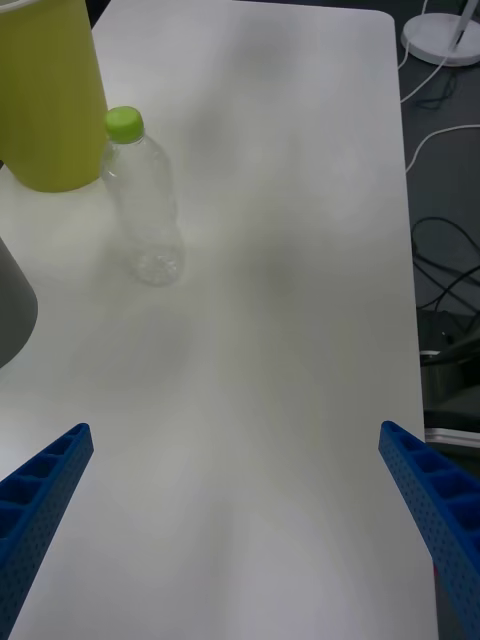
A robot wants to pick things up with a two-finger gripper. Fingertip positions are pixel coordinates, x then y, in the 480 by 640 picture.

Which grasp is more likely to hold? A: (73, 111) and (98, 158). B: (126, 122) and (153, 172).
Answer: B

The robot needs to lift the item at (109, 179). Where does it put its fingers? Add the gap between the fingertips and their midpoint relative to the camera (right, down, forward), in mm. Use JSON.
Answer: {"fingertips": [[97, 155], [162, 143]], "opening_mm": 57, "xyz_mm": [-95, -152, 342]}

